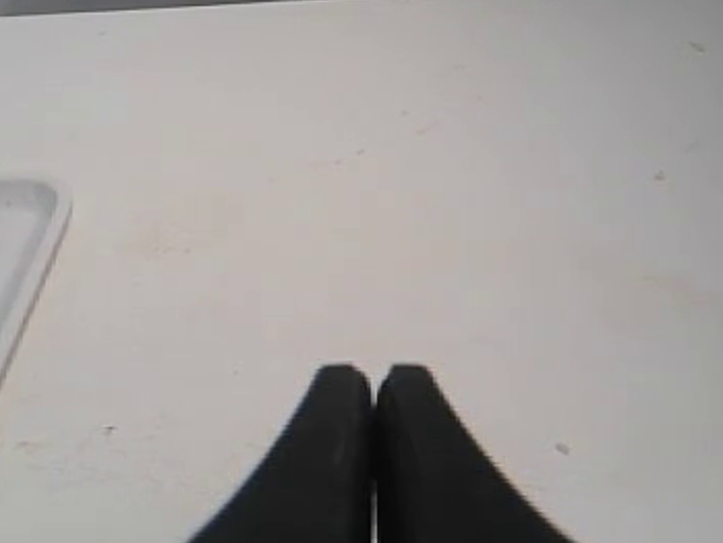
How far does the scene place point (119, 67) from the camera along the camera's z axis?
62.5 cm

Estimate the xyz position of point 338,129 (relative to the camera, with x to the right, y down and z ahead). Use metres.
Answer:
(-0.012, -0.077, 0.548)

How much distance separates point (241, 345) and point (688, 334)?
0.176 meters

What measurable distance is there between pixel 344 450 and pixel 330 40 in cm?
57.2

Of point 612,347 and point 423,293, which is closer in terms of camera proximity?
point 612,347

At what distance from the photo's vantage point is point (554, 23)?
649 millimetres

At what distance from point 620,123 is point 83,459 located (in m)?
0.328

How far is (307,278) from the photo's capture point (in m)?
0.443

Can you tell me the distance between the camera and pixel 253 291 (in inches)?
17.17

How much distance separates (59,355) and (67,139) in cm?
18.2

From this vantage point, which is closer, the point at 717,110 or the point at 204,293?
the point at 204,293

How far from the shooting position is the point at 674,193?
0.484 metres

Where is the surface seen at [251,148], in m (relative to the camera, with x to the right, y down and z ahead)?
(-0.058, -0.065, 0.535)

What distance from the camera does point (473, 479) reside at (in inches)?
3.52

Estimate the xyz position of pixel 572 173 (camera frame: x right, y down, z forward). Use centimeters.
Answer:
(10.5, -4.9, 50.3)

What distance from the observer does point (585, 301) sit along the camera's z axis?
422 millimetres

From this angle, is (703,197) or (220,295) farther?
(703,197)

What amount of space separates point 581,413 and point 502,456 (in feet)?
0.120

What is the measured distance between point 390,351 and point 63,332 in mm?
134

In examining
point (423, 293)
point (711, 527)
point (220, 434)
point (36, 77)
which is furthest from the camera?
point (36, 77)

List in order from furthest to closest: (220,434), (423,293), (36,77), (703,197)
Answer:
(36,77) → (703,197) → (423,293) → (220,434)

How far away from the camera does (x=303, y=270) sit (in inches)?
17.59

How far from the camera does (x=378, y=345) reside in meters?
0.405
